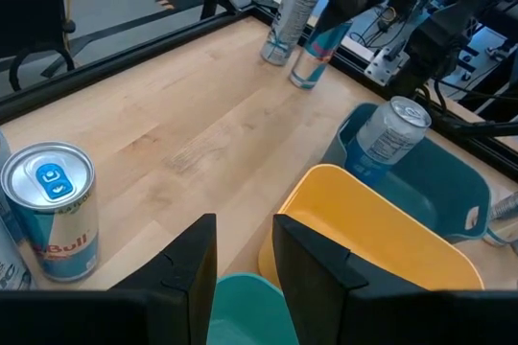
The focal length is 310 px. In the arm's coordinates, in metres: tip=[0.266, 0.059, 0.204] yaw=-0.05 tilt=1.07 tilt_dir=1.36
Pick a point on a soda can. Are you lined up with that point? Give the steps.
Soda can: at (48, 172)
Where the gripper would land, going straight down: below the image
Gap right in the image ≈ -0.099 m
Gap up in the image ≈ 0.068 m
Image right, in the arm's axes = (cos(yaw), sin(yaw)) = (cos(-0.05), sin(-0.05)) = (0.999, -0.050)
Image up, in the arm's axes = (-sin(yaw), cos(yaw)) = (0.050, 0.999)
Move = gap right × image right + gap up × image up = -0.099 × (0.999, -0.050) + 0.068 × (0.050, 0.999) = (-0.096, 0.073) m
Target = tip + move = (0.266, 0.059) + (-0.096, 0.073) = (0.170, 0.132) m
Distance to move = √((-0.096)² + 0.073²) = 0.121 m
Lined up (within 0.02 m)? 0.121 ≥ 0.02, so no
